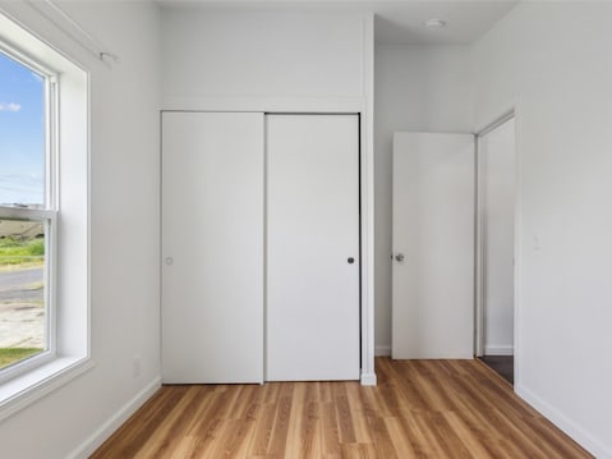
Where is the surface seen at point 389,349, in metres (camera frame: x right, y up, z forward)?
(0.78, -1.11, 3.26)

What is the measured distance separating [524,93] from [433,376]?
2210 millimetres

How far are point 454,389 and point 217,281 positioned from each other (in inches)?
75.4

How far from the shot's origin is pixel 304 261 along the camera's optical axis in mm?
2728

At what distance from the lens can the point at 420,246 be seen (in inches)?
124

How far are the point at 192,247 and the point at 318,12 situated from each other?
78.8 inches

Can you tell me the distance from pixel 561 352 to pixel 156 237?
276 cm

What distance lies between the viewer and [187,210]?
8.94 feet

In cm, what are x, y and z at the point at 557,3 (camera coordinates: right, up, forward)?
(151, 136, 205)

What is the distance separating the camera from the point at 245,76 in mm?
2714

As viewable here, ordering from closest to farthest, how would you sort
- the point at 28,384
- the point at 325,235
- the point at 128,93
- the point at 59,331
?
the point at 28,384
the point at 59,331
the point at 128,93
the point at 325,235

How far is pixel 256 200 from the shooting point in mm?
2704

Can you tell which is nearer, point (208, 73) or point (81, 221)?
point (81, 221)

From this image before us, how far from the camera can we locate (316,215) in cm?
272

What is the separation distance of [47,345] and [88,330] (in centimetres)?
18

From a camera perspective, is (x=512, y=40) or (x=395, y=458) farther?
(x=512, y=40)

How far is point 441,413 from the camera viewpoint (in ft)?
7.23

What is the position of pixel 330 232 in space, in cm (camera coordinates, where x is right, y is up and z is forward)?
(19, -2, 272)

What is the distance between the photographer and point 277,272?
2.74 metres

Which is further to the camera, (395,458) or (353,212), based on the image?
(353,212)

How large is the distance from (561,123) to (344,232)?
5.07 feet

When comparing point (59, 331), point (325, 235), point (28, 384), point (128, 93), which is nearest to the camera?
point (28, 384)

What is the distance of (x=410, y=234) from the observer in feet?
10.4
